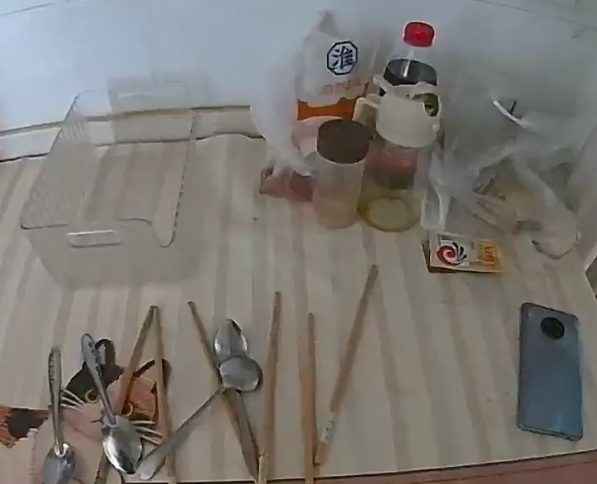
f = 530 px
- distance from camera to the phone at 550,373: 0.463 meters
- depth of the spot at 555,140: 0.537 meters
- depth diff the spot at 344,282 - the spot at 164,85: -0.095 meters
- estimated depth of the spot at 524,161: 0.567 meters
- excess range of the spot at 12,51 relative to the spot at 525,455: 0.145 meters
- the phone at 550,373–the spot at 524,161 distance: 0.250 meters
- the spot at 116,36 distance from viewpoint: 0.567 meters
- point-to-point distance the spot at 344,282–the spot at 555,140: 0.289 meters
